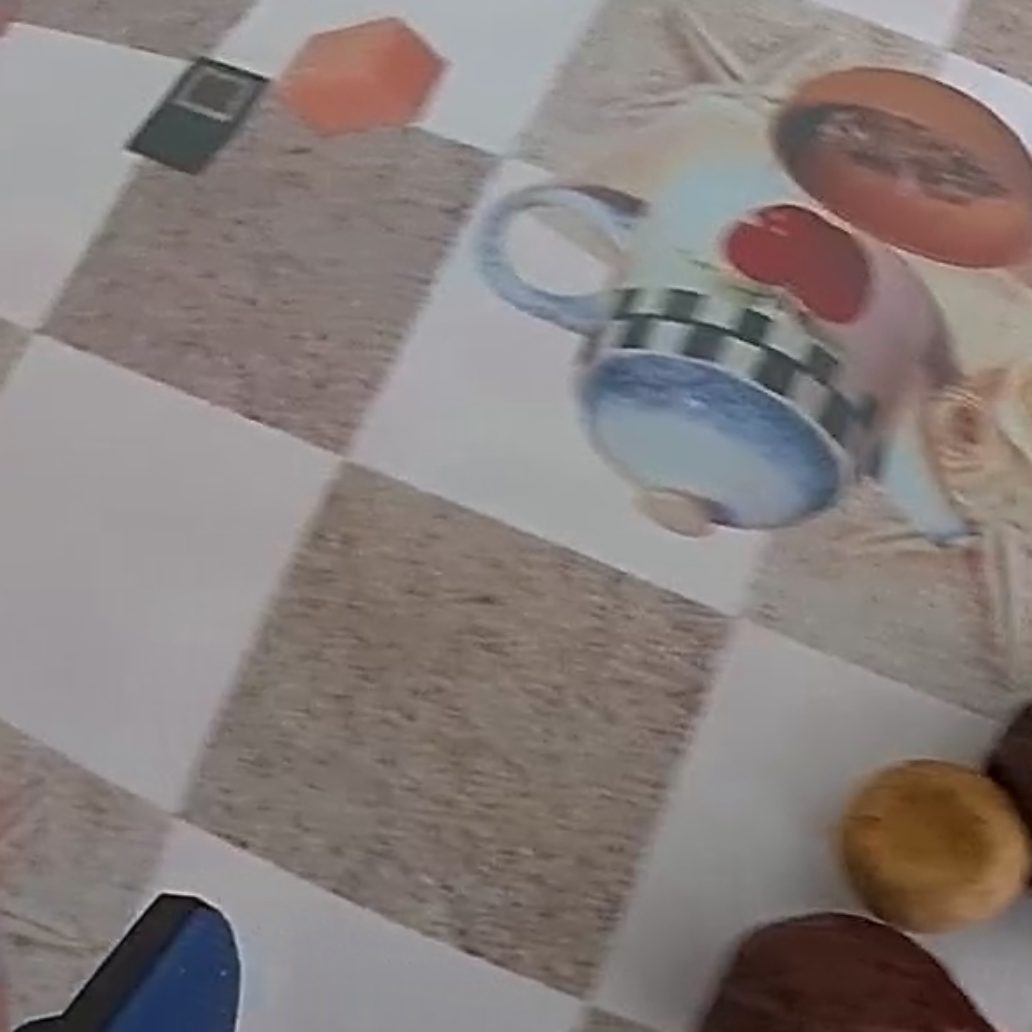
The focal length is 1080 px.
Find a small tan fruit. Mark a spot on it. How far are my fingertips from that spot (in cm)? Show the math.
Where the fingertips would meet: at (671, 869), depth ~ 13.1 cm
Small tan fruit: at (933, 838), depth ~ 13.6 cm
Forward = object depth - fingertip depth = 13.6 - 13.1 = 0.5 cm
Right of the fingertips ~ 3.4 cm
Down from the fingertips ~ -0.2 cm
Total distance = sqrt(forward**2 + right**2 + down**2) = sqrt(0.5**2 + 3.4**2 + (-0.2)**2) = 3.4 cm
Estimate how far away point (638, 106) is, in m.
0.18
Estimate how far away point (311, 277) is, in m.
0.17
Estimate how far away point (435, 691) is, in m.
0.16
